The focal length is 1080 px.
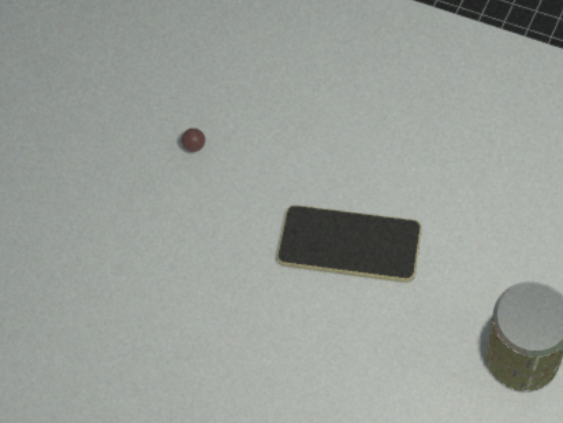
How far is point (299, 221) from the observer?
3.867 feet

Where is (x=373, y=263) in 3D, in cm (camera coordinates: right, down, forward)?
(9.8, 5.5, 114.7)

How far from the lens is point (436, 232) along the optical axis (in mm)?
1165

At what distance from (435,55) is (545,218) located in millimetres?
245

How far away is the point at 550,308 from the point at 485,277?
14.4 centimetres

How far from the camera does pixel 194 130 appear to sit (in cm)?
122.4

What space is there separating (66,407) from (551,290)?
0.502m

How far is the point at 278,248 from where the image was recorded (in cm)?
116.8

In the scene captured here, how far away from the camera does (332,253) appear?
1157 millimetres

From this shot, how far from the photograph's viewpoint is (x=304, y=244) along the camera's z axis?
116.5cm

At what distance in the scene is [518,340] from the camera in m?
0.986

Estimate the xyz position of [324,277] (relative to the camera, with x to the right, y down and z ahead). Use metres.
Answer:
(0.046, 0.070, 1.154)

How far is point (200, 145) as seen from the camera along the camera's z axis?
4.021 feet
